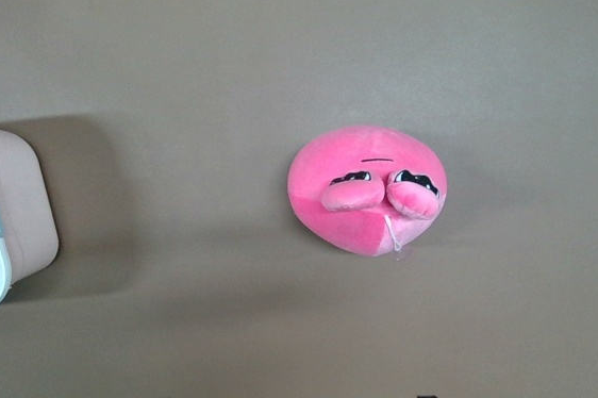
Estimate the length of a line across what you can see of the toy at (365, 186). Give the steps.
Real size ≈ 15.0 cm
Edges: (336, 246), (394, 130)
Apparent size = √((394 - 336)² + (246 - 130)²) = 130 px
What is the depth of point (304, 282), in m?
0.601
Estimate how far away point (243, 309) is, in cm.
61.4
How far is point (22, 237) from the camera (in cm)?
49.8
